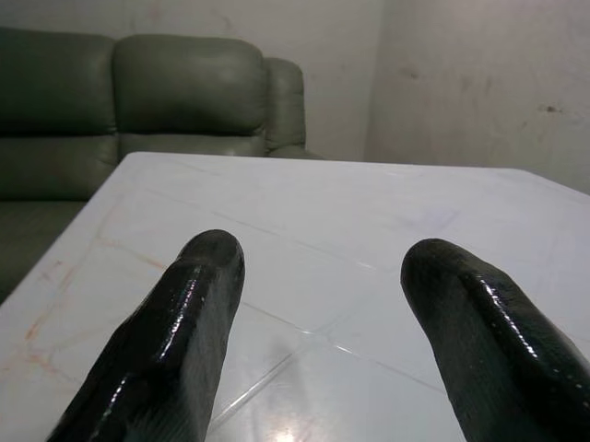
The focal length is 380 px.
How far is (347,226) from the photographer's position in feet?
1.424

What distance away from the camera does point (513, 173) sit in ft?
2.557

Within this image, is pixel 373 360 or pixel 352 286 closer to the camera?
pixel 373 360

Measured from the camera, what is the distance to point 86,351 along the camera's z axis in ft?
0.740

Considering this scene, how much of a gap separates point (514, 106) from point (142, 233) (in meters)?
0.910

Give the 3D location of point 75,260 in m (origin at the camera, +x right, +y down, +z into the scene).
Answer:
(-0.191, 0.036, 0.315)

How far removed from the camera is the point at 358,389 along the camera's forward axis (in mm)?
220

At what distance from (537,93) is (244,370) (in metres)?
0.937

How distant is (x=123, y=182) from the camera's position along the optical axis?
0.502 m

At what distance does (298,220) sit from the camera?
0.437 metres

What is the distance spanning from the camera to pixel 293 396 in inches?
8.31

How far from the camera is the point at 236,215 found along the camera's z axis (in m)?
0.432

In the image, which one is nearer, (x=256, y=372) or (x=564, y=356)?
(x=564, y=356)

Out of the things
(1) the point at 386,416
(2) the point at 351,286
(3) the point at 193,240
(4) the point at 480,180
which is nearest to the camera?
(3) the point at 193,240

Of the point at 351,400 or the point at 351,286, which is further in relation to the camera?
the point at 351,286

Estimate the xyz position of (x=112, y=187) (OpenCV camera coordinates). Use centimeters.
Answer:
(-24.2, -4.0, 48.1)

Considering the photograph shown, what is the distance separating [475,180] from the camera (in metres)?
0.771

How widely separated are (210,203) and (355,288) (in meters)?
0.230

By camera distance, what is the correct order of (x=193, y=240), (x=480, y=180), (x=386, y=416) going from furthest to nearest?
(x=480, y=180), (x=386, y=416), (x=193, y=240)

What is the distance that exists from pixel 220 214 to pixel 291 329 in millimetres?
209

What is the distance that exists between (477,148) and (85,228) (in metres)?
0.968

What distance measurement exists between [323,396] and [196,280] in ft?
0.563

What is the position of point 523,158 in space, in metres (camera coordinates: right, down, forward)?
(0.537, -0.141, 0.884)
